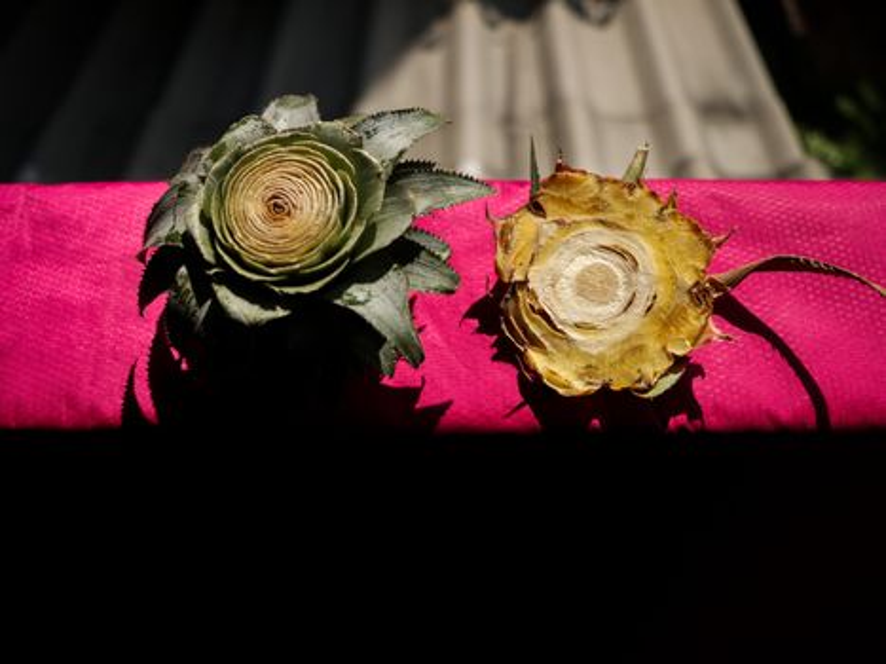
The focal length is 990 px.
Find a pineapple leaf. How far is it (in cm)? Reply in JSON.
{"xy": [416, 202], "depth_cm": 37.7}
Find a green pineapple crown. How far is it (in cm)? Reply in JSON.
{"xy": [304, 224], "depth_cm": 35.6}
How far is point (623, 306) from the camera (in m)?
0.391
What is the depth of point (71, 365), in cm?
43.8
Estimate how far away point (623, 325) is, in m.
0.390
